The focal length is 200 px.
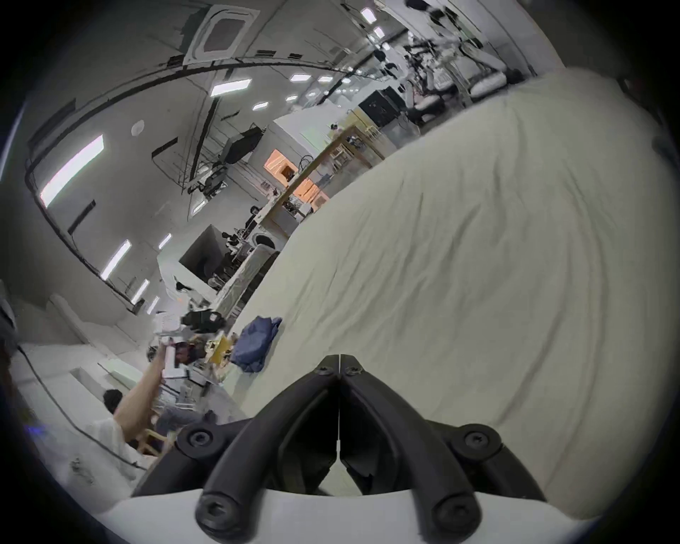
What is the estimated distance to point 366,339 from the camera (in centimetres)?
27.1

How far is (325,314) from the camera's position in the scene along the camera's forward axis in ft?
1.29

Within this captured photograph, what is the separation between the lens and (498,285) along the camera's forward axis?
17.1cm

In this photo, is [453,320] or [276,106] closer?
[453,320]

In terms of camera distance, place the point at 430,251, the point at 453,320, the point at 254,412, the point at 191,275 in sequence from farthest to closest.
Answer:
the point at 191,275 → the point at 254,412 → the point at 430,251 → the point at 453,320

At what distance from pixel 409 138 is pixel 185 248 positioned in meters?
7.33

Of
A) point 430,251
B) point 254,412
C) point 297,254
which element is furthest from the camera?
point 297,254

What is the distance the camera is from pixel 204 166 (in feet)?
17.91

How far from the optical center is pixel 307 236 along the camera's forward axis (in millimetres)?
1024

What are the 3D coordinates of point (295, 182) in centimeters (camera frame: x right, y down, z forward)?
(-49.3, -98.2, 203.3)

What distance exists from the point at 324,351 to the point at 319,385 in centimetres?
25.5

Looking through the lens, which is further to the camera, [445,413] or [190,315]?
[190,315]

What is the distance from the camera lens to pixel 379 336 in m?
0.26

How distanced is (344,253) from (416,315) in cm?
31.5

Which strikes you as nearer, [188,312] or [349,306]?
[349,306]

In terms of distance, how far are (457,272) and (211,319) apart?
59.2 cm

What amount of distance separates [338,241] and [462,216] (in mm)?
397

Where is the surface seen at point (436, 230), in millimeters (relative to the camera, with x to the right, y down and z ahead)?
(158, -68, 301)

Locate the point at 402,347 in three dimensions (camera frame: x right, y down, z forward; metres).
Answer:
(0.074, 0.089, 0.221)

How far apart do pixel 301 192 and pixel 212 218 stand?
11.736 ft

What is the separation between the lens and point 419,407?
15.7 cm

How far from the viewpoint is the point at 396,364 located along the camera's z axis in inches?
8.32

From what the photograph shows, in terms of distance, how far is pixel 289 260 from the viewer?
95.7 cm
